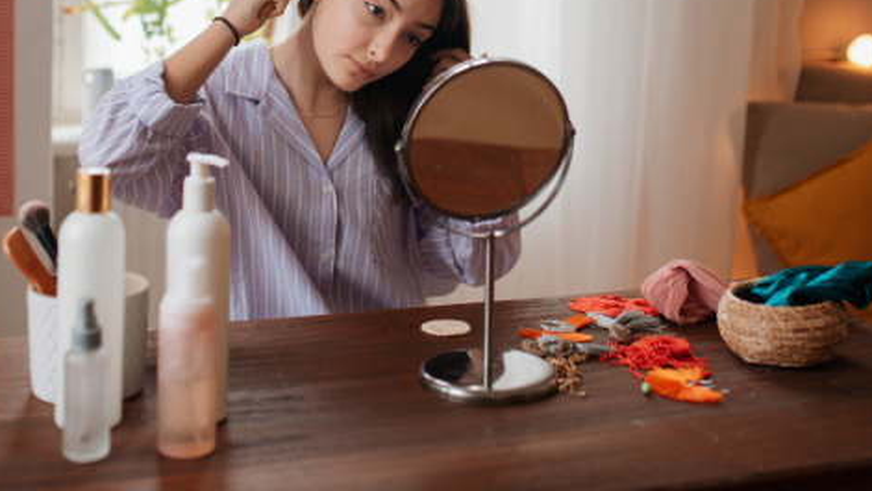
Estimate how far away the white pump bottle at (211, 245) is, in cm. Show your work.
Edge pixels: (219, 156), (217, 422)
Physical span parallel to the image plane ≈ 23.2 cm
Span in pixels = √((219 - 217)² + (422 - 156)²) = 266 px
Focal length ≈ 1010 px
Distance = focal length × physical span / span in pixels = 1010 × 23.2 / 266 = 88.1 cm
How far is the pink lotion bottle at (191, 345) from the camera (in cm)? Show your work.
Edge pixels: (187, 257), (187, 459)
Physical span parallel to the image plane ≈ 16.9 cm
Span in pixels = 459 - 257 = 202 px
Distance = focal length × physical span / span in pixels = 1010 × 16.9 / 202 = 84.5 cm
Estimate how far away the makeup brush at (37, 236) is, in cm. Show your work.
Edge pixels: (34, 200), (52, 272)
Physical span parallel to the image plane ≈ 7.2 cm
Span in pixels = √((52 - 34)² + (272 - 200)²) = 74 px
Distance = focal length × physical span / span in pixels = 1010 × 7.2 / 74 = 98.3 cm
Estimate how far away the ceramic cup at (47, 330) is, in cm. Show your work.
Edge pixels: (127, 272), (127, 398)
Physical span parallel to the image plane ≈ 12.1 cm
Span in pixels = 398 - 272 = 126 px
Distance = focal length × physical span / span in pixels = 1010 × 12.1 / 126 = 97.0 cm
